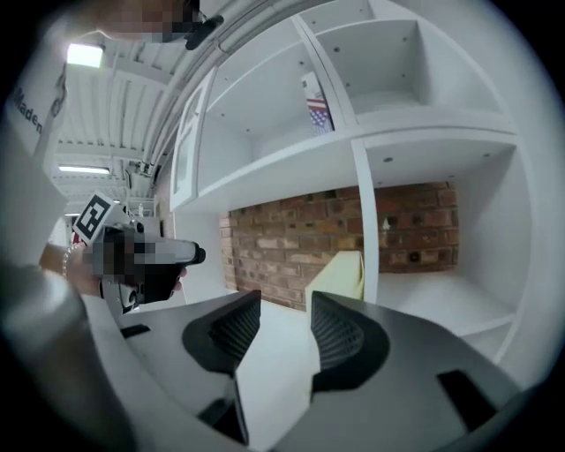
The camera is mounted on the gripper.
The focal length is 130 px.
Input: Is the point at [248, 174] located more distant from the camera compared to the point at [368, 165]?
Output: yes
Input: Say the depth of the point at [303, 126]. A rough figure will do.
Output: 42 centimeters
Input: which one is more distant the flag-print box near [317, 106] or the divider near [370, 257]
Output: the flag-print box
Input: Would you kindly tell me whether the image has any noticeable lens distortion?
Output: Yes, strong fisheye distortion with dark corners.
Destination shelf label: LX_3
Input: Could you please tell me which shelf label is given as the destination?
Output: LX_3
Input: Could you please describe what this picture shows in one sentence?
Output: A fisheye view past two dark, ribbed gripper fingers shows a white shelving unit with brick-patterned backing in some compartments, while a person on the left holds a device with a black-and-white square marker near it.
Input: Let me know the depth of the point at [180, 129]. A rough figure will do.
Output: 47 centimeters
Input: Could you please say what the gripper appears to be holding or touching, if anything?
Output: Apparently a pale yellowish-white object, between its fingers.
